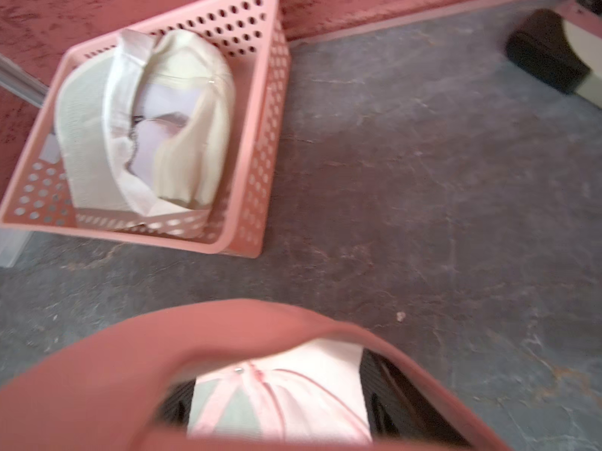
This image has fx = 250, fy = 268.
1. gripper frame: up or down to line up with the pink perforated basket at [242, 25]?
Up.
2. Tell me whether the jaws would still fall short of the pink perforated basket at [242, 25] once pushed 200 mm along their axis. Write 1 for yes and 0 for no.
1
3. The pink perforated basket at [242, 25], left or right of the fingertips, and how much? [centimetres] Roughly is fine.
4 cm left.
